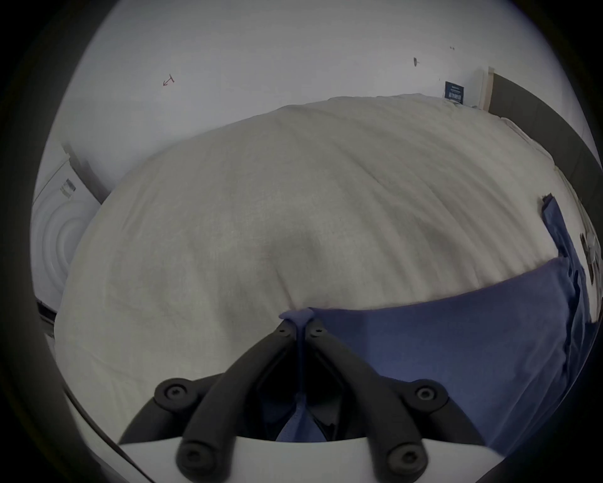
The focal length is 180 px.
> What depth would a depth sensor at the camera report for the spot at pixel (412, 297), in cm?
~10.6 cm
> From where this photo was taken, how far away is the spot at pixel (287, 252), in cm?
~14.2 cm
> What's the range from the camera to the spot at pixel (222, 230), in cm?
~16.9 cm
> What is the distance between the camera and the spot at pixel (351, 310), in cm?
~11.2 cm
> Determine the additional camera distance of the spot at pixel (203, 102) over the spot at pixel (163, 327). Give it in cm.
~33.8 cm
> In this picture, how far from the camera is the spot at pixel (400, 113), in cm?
~32.2 cm
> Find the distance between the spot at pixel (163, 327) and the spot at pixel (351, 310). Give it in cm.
~16.1 cm
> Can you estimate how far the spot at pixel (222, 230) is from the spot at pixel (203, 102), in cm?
~64.0 cm
